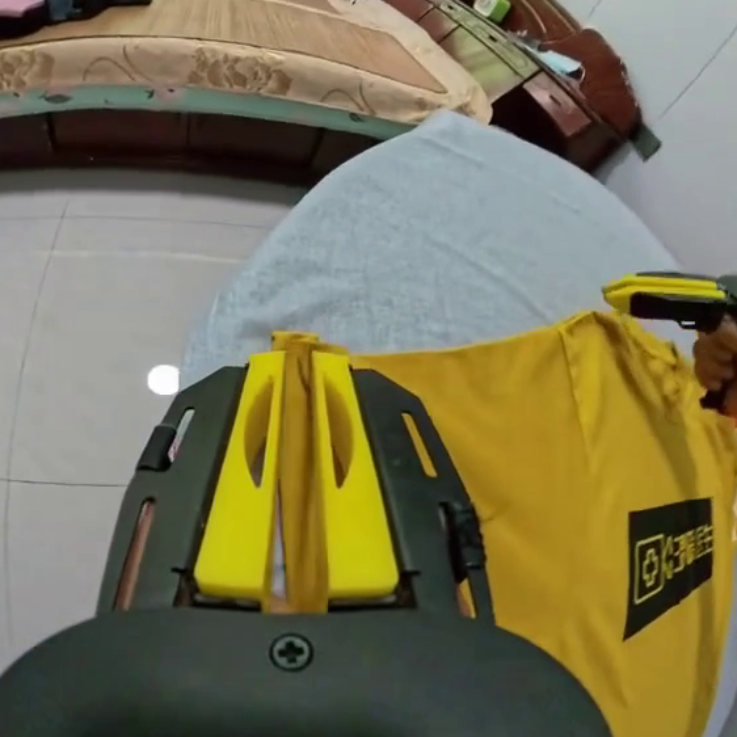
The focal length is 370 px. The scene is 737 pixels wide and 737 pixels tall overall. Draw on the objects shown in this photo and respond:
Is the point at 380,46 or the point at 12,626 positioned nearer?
the point at 12,626

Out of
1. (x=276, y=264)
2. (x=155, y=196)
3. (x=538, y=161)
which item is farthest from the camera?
(x=155, y=196)

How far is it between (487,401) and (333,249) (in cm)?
13.2

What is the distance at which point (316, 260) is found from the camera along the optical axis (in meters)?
0.213

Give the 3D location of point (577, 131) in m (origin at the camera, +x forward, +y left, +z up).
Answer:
(0.948, -0.697, 0.723)

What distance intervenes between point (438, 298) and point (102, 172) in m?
1.453

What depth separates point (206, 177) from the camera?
1204 mm

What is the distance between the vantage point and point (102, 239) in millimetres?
937

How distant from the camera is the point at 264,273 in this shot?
197 millimetres

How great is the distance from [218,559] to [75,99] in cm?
133.6

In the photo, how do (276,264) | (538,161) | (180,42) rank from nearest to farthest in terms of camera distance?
(276,264) → (538,161) → (180,42)

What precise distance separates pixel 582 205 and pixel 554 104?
876 millimetres

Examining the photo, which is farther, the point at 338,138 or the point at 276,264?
the point at 338,138

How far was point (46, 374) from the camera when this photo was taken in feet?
2.407

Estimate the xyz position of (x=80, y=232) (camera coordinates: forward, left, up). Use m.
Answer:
(0.910, 0.914, 0.454)

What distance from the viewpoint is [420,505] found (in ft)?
0.259

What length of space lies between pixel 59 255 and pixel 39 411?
51.9 centimetres

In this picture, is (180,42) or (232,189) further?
(232,189)

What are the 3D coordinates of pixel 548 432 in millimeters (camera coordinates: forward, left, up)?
(238, -123, -42)

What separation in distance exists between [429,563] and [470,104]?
1.501 meters

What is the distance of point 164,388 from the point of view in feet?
2.858

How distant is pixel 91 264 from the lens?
89.4cm

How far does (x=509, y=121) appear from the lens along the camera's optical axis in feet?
3.841
